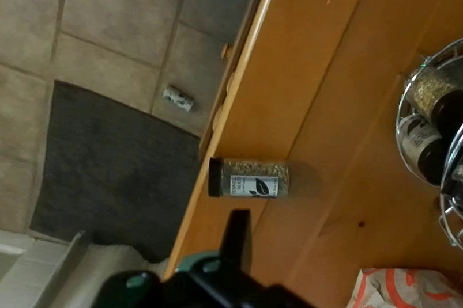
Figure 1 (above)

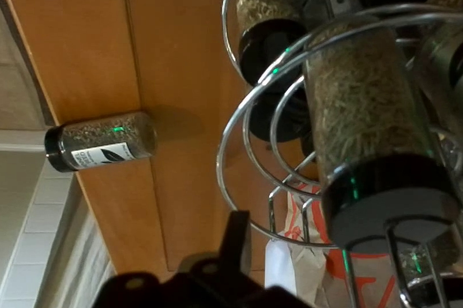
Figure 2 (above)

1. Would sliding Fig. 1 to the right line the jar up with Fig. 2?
no
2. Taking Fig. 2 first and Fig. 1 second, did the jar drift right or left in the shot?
right
